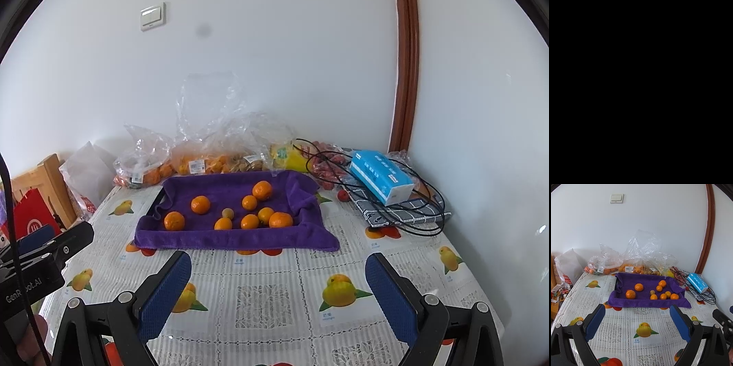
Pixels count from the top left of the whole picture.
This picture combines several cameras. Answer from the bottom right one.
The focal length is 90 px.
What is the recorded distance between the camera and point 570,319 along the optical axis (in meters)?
0.20

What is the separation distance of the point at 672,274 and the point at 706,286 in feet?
0.85

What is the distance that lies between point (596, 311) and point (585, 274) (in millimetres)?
495

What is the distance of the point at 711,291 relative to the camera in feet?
1.73

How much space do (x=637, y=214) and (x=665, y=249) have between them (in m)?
0.33

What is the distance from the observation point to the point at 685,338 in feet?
0.19

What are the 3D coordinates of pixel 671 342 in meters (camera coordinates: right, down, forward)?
(0.105, 0.222, 0.211)

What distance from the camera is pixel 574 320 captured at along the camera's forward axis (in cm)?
20.5

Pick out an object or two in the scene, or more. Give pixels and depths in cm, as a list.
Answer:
- blue tissue box (697,282): 48.7 cm
- purple towel (646,303): 32.8 cm

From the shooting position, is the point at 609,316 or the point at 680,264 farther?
the point at 680,264

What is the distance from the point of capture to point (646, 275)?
19.95 inches

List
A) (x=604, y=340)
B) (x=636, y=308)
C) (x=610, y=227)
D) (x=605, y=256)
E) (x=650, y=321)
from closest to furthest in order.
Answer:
(x=604, y=340), (x=650, y=321), (x=636, y=308), (x=605, y=256), (x=610, y=227)

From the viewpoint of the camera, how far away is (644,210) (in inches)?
18.53

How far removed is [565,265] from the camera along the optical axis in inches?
16.04

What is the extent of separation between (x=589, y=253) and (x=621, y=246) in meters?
0.25

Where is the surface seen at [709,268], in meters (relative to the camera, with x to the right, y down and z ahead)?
(0.610, -0.066, 0.603)

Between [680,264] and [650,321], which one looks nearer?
[650,321]

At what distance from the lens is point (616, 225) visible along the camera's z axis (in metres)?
0.50
